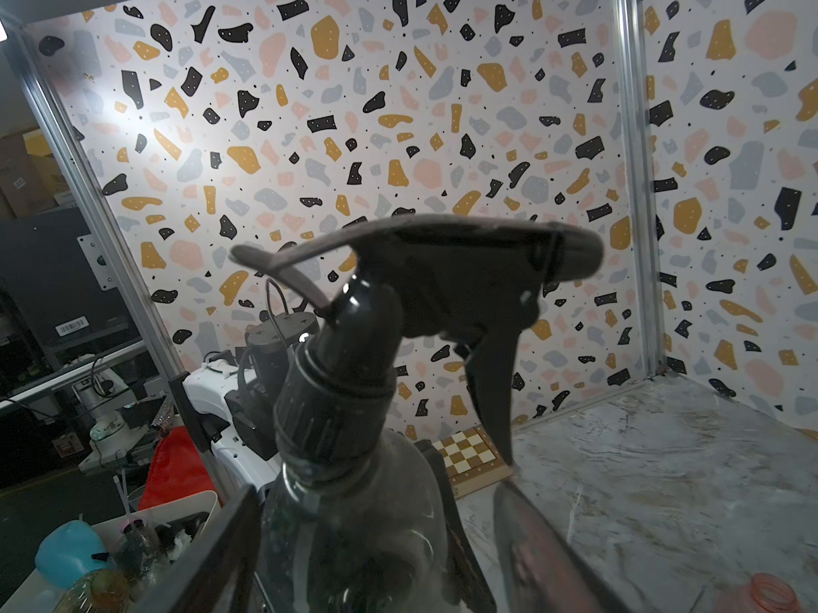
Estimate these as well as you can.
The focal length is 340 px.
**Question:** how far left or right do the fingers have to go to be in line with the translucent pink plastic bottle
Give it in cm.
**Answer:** For the translucent pink plastic bottle: 33.6cm to the right.

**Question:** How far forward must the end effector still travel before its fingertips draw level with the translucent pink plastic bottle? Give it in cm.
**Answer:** Approximately 10.5cm.

